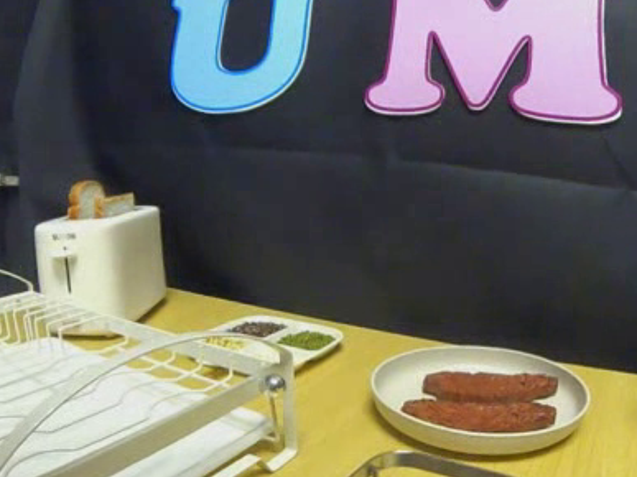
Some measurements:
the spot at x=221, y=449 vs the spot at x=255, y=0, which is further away the spot at x=255, y=0
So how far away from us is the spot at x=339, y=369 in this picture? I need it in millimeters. 552 mm
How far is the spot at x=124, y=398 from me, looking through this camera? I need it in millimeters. 444 mm
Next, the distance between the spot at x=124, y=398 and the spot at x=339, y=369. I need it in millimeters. 228 mm
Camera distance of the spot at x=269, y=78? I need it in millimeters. 802 mm
